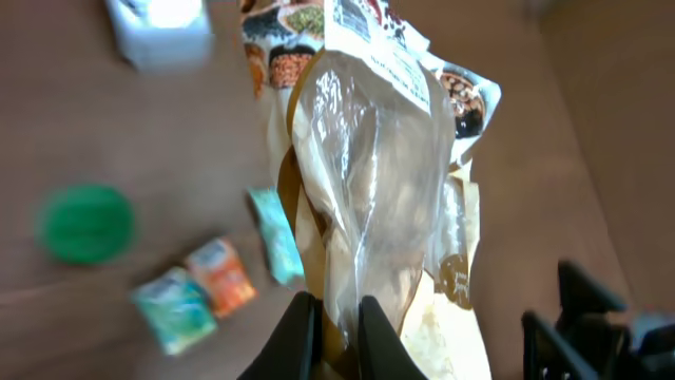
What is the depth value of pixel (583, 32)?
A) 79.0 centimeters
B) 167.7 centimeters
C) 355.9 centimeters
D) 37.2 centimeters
A
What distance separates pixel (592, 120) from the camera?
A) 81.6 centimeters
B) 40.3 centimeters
A
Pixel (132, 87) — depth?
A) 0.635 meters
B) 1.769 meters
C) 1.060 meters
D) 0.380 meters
D
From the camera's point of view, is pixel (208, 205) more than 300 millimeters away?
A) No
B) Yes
B
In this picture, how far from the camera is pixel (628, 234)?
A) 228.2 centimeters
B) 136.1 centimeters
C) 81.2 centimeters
C
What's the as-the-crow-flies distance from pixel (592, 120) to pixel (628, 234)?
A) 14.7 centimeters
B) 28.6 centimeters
B
